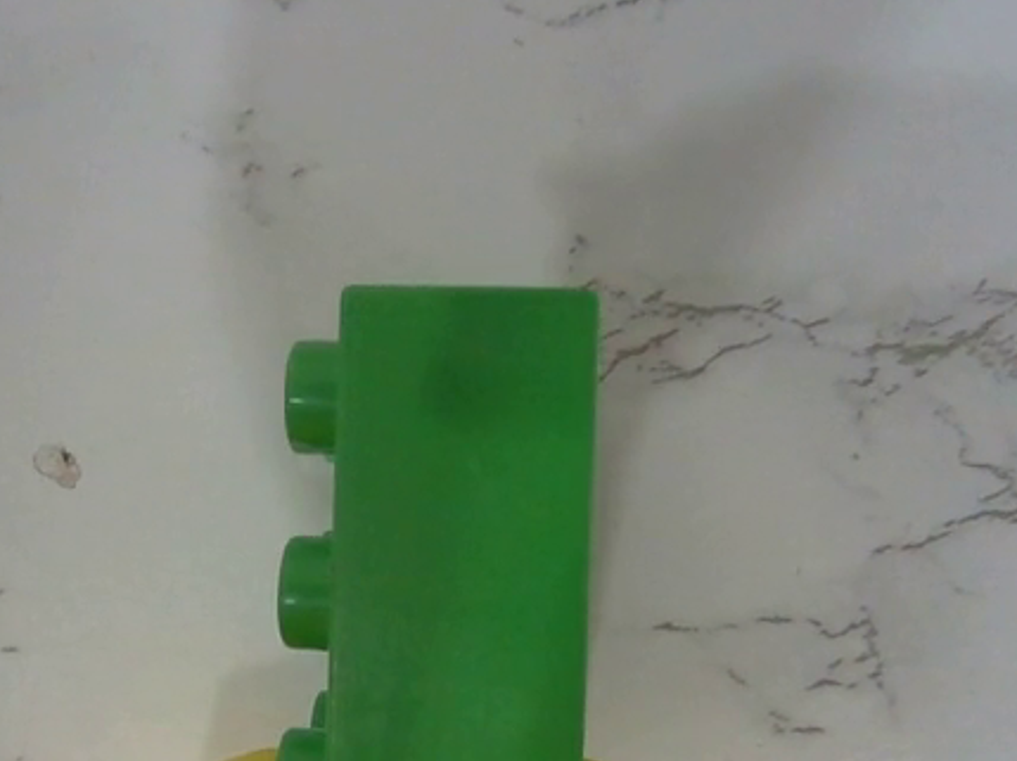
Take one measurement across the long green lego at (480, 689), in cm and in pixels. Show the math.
Real size ≈ 1.8 cm
Edge pixels: (329, 684), (580, 693)
Size in pixels = √((580 - 329)² + (693 - 684)²) = 251 px
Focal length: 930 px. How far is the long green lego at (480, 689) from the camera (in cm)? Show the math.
Distance = focal length × real size / size in pixels = 930 × 1.8 / 251 = 6.7 cm
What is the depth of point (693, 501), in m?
0.106
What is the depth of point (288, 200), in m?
0.101
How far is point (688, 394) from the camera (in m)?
0.106
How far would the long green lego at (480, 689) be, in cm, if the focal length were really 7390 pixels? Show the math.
Distance = focal length × real size / size in pixels = 7390 × 1.8 / 251 = 53.0 cm
